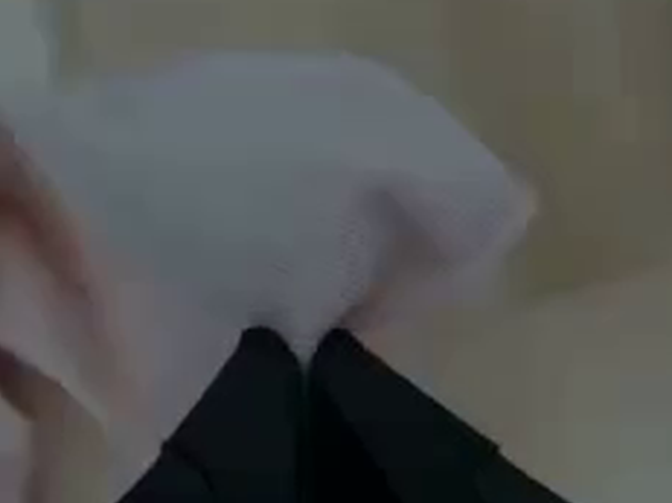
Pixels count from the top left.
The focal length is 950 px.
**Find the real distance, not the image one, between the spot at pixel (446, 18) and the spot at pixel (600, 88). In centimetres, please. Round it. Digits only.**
4

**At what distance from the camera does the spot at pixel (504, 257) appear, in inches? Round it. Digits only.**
9

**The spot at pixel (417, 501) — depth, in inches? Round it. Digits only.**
3

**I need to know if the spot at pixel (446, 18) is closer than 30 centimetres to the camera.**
yes

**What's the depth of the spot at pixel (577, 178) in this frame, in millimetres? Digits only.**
223

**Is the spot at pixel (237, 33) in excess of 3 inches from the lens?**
yes

